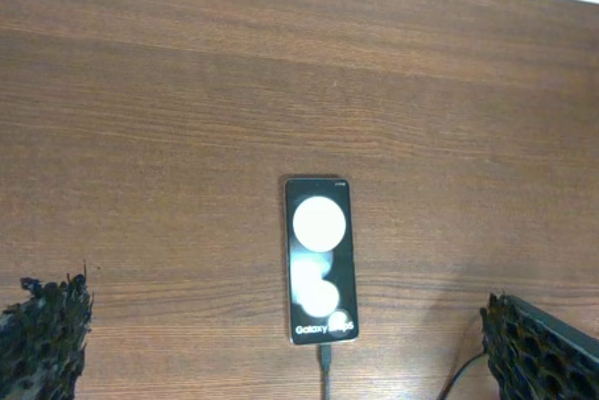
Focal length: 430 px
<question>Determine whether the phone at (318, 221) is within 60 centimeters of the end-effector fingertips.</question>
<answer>yes</answer>
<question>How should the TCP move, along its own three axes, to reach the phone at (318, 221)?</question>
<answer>2.5 centimeters right / 18.0 centimeters down / 30.6 centimeters forward</answer>
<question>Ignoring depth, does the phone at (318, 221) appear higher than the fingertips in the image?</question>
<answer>yes</answer>
